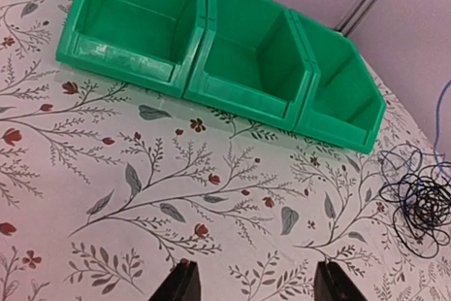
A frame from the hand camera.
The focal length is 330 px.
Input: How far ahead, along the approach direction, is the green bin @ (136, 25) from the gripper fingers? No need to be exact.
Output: 12 inches.
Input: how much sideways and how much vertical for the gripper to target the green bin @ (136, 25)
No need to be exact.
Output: Left by 6 inches and up by 1 inch.
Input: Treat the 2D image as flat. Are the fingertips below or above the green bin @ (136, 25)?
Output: The fingertips appear below the green bin @ (136, 25) in the 2D image.
